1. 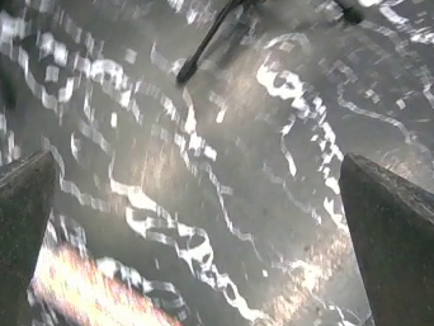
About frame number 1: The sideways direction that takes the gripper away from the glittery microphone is right.
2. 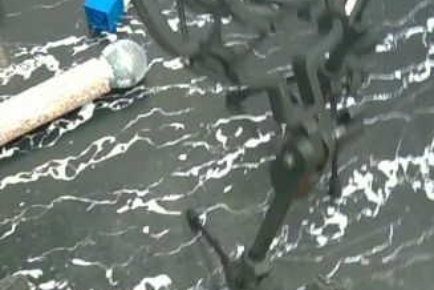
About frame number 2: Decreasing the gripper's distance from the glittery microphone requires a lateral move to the left.
